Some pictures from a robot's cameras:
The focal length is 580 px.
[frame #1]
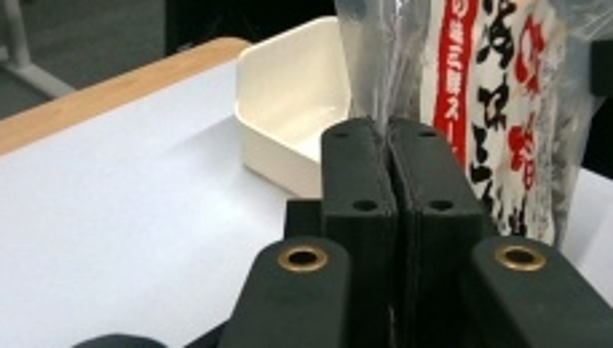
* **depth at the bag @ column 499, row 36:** 6 inches.
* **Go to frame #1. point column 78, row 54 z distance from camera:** 78 inches.
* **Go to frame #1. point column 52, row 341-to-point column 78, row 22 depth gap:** 73 inches.
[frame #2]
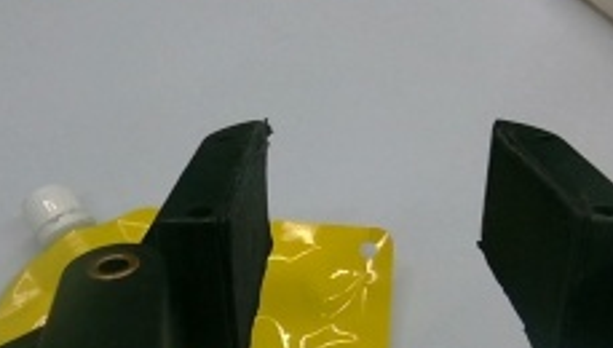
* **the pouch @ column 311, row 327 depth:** 8 inches.
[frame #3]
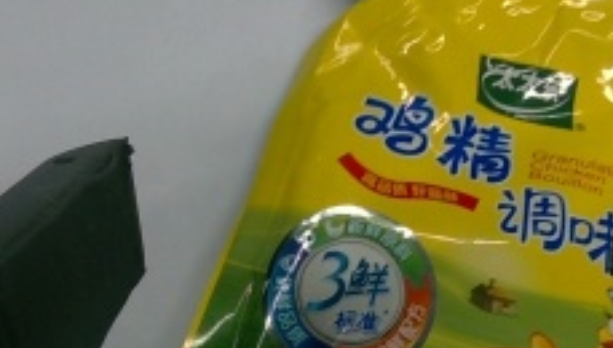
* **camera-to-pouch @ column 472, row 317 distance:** 5 inches.
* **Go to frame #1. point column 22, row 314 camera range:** 14 inches.
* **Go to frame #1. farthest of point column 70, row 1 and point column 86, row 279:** Point column 70, row 1.
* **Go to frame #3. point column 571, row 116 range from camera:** 7 inches.
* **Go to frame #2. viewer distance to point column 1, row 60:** 12 inches.
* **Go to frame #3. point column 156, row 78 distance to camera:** 7 inches.
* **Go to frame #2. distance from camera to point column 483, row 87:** 13 inches.
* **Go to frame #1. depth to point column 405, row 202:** 3 inches.
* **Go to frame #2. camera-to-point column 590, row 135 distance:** 13 inches.
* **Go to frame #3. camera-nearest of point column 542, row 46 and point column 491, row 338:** Point column 491, row 338.
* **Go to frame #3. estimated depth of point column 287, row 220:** 6 inches.
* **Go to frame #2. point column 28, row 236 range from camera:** 9 inches.
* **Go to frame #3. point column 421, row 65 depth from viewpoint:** 7 inches.
